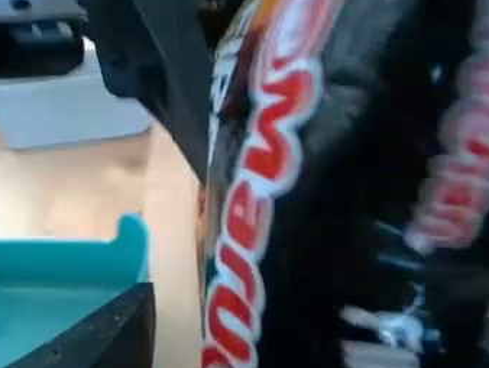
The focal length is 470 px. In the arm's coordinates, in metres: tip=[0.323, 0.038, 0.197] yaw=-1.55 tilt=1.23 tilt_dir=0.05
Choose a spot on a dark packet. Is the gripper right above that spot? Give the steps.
Dark packet: at (362, 245)
Where the gripper would land: (261, 312)
Offset right in the image ≈ 0.014 m
Offset up in the image ≈ -0.022 m (measured in the arm's xy plane; from this camera angle, the point appears above the landing spot)
Image right, in the arm's axes = (cos(yaw), sin(yaw)) = (cos(-1.55), sin(-1.55)) = (0.021, -1.000)
Image up, in the arm's axes = (-sin(yaw), cos(yaw)) = (1.000, 0.021)
Move = offset right * image right + offset up * image up = 0.014 * (0.021, -1.000) + (-0.022) * (1.000, 0.021) = (-0.022, -0.014) m
New position = tip + move = (0.323, 0.038) + (-0.022, -0.014) = (0.301, 0.024) m
Length of the move = sqrt((-0.022)^2 + (-0.014)^2) = 0.026 m
Lined up (within 0.02 m)? 0.026 >= 0.02, so no
